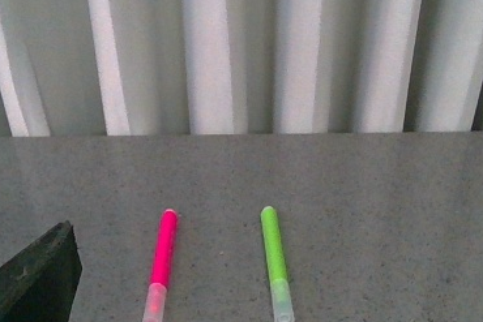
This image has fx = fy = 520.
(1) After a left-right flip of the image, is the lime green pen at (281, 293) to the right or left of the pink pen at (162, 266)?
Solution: Left.
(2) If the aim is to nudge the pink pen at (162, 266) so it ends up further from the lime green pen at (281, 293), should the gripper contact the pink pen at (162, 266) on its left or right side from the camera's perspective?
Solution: Right.
